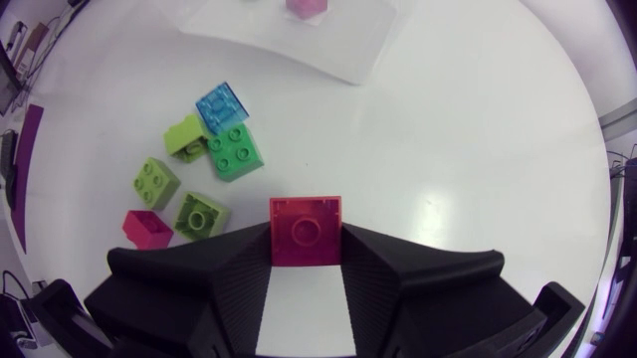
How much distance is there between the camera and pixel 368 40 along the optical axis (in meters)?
0.19

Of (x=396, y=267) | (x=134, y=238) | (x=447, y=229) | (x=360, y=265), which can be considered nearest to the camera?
(x=396, y=267)

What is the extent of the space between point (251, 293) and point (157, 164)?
0.14 metres

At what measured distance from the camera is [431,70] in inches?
7.30

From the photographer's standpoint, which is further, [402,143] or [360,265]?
[402,143]

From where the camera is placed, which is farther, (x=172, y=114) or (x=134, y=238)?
(x=172, y=114)

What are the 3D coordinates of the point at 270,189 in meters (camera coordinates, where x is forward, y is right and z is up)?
(0.167, -0.029, -0.016)

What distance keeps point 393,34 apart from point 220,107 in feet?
0.60

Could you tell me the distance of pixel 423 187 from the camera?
16.4 centimetres

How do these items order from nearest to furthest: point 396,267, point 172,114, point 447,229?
1. point 396,267
2. point 447,229
3. point 172,114

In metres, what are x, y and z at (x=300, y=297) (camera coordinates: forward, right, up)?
(0.150, -0.007, -0.098)

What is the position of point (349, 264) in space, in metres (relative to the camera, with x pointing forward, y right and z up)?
(0.080, 0.015, -0.037)

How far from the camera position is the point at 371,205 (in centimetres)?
16.3

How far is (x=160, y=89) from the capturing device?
0.617 ft

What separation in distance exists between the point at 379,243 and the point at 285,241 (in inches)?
1.79

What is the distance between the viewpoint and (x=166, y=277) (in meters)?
0.04

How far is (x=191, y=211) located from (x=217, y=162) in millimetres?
43

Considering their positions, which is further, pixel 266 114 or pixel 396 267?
pixel 266 114

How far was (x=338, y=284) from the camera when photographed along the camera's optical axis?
0.497 feet

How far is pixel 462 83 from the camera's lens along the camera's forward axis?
7.20 inches

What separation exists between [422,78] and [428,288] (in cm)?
20.1

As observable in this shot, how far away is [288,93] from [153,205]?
0.472 ft

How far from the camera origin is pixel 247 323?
0.06m
